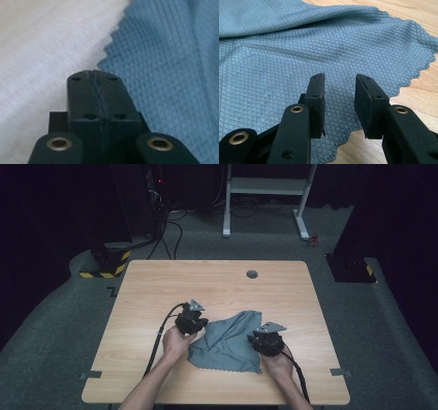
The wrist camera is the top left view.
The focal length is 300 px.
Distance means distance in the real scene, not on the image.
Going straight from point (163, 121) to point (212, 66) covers 5.1cm.
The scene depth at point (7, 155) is 13.5cm.
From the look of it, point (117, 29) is 17.4cm from the camera.
